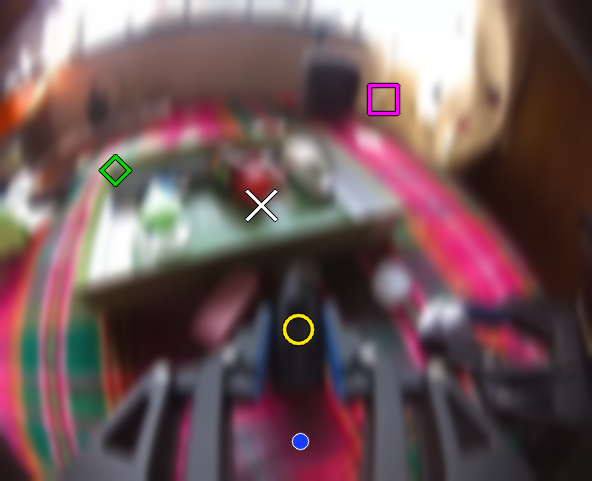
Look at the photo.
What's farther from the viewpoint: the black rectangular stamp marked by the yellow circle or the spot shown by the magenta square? the spot shown by the magenta square
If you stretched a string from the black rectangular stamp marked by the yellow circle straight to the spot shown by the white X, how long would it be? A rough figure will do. about 5 in
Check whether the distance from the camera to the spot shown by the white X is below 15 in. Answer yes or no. yes
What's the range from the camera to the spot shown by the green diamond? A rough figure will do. about 6 in
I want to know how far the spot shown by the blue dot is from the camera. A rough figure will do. about 4 in
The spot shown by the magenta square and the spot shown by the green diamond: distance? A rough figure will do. about 25 in
